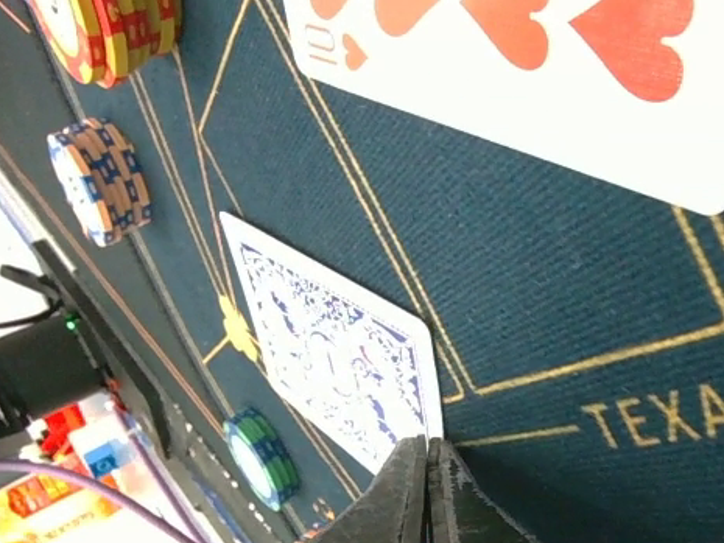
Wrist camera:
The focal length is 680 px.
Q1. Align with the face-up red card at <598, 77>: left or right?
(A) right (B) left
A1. A

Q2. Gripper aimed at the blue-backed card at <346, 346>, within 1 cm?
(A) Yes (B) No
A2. B

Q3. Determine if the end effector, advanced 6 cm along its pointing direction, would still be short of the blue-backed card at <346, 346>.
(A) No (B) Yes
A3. A

